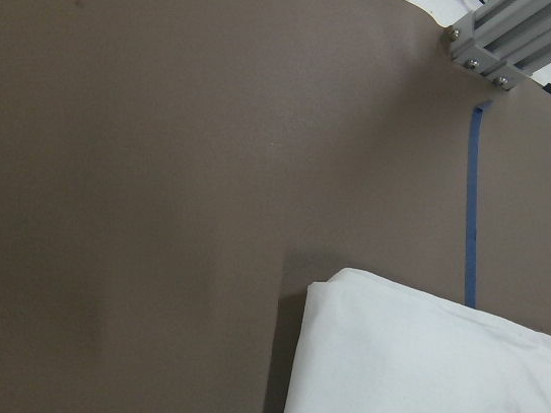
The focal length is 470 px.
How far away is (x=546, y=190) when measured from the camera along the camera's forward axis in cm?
38.0

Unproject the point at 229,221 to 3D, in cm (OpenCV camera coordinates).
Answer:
(-2.4, 0.8, 25.1)

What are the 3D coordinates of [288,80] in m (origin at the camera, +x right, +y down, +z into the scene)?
(0.008, -0.077, 0.293)

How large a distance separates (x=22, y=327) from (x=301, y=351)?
12.9 cm

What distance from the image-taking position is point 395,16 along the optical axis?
35.2 centimetres

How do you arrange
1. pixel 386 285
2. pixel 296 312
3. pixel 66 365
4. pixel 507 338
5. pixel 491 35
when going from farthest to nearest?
pixel 491 35
pixel 507 338
pixel 386 285
pixel 296 312
pixel 66 365

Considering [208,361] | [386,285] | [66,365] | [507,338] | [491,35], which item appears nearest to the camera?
[66,365]

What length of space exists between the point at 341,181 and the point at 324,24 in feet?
0.359

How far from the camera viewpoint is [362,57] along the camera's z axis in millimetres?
326

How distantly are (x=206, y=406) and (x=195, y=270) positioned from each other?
0.211 ft

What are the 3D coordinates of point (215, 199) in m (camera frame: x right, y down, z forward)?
(-0.032, -0.004, 0.250)

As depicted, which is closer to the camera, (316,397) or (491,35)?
(316,397)

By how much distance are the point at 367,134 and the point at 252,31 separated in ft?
0.318

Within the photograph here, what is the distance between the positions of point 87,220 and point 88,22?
104mm

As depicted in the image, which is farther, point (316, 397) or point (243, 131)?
point (243, 131)

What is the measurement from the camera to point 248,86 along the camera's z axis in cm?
27.9

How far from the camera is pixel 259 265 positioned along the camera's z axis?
0.824ft

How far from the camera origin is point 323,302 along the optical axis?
24.8 cm

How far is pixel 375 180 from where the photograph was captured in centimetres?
30.3

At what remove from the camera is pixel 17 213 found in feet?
0.682

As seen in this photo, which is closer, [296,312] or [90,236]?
[90,236]

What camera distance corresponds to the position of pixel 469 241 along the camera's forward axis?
32.6cm

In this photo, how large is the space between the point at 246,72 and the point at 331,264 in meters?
0.123
